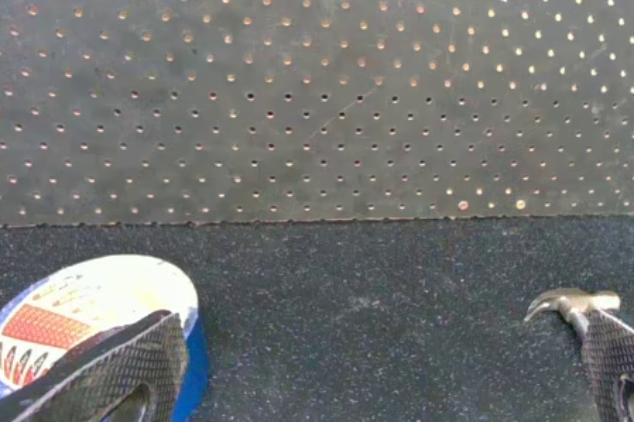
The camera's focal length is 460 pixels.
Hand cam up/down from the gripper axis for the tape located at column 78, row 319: down
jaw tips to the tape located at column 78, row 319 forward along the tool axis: 109 mm
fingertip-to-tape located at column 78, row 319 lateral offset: 172 mm to the left
